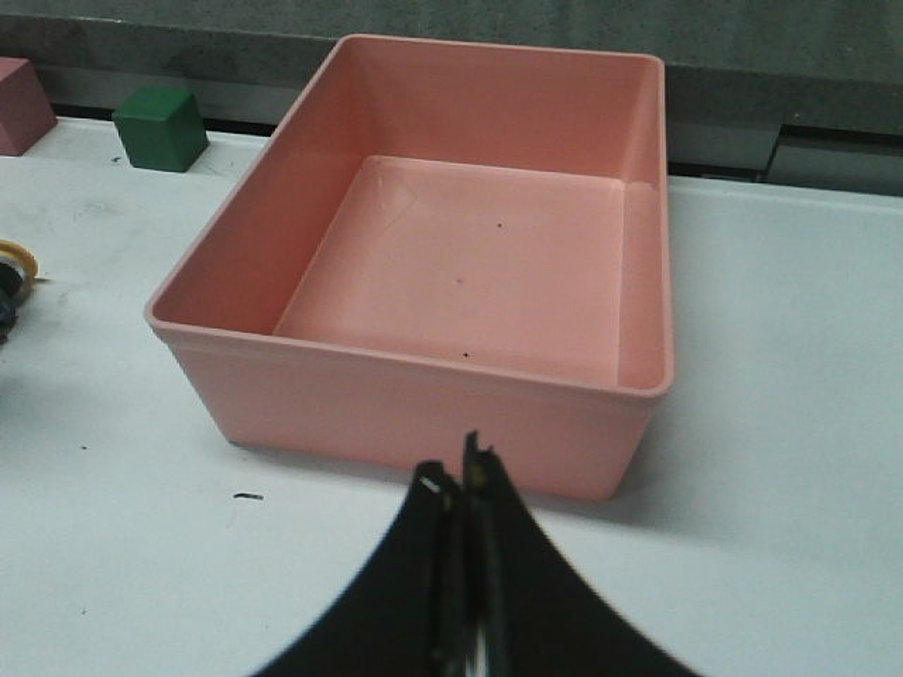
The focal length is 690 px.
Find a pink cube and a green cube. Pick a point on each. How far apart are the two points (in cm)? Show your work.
Pink cube: pixel (26, 113), depth ≈ 60.4 cm
Green cube: pixel (158, 120), depth ≈ 55.2 cm
Offset in the image plane ≈ 13.7 cm
Depth offset = 60.4 - 55.2 = 5.2 cm
Straight-line distance = √(offset in the image plane² + depth offset²) = √(13.7² + 5.2²) = 14.7 cm
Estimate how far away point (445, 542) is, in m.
0.088
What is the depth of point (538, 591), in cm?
7.5
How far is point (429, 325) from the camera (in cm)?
45.3
